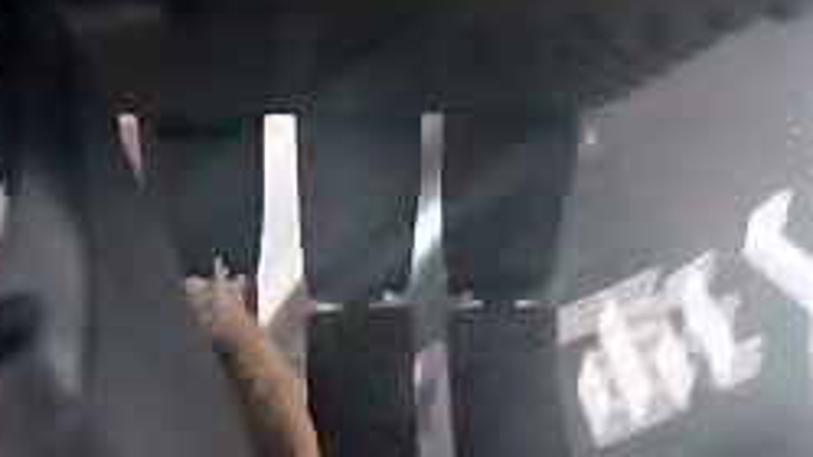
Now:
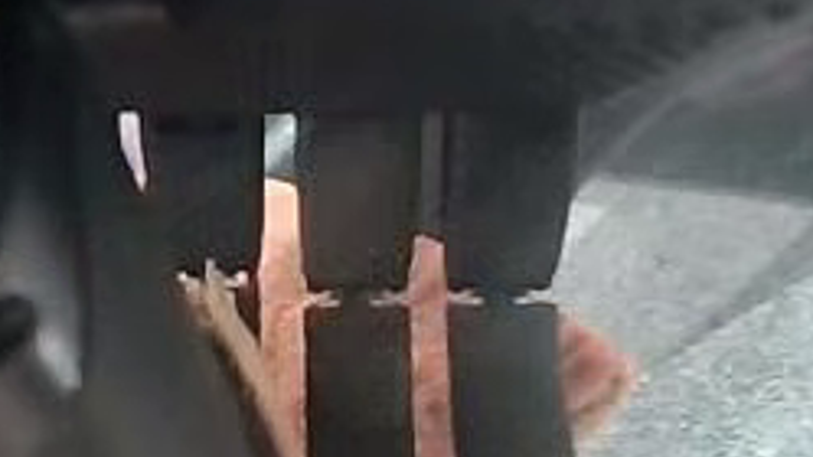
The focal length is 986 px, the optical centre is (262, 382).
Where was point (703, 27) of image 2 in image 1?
on the gripper
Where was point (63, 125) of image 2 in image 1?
on the gripper
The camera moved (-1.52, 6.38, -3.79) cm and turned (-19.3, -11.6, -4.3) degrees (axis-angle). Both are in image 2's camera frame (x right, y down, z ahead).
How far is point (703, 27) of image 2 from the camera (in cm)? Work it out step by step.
Match in image 1: it moves with the camera, so can't triangulate
Depth ≈ 6.4 cm
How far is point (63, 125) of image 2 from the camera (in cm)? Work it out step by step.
Match in image 1: it moves with the camera, so can't triangulate
Depth ≈ 6.0 cm
